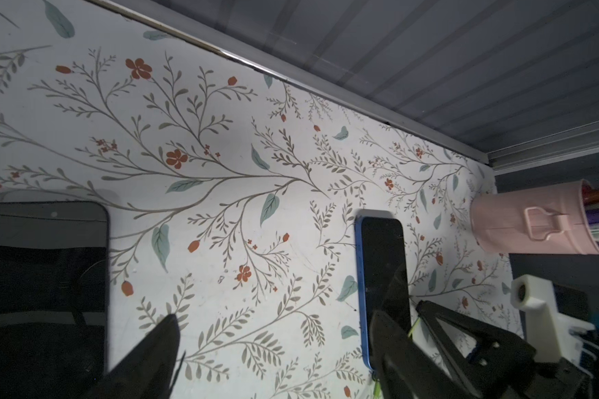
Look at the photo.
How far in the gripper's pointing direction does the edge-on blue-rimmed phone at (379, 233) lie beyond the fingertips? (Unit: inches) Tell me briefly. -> 6.1 inches forward.
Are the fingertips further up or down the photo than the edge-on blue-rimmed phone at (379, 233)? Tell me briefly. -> In the photo, the fingertips appear further down.
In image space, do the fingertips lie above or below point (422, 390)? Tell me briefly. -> The fingertips appear above point (422, 390) in the picture.
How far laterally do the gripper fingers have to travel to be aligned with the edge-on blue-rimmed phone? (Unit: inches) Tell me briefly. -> Approximately 4.8 inches to the right.
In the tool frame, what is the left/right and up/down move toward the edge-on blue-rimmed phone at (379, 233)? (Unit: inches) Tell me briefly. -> It's 4.8 inches to the right and 2.7 inches down.
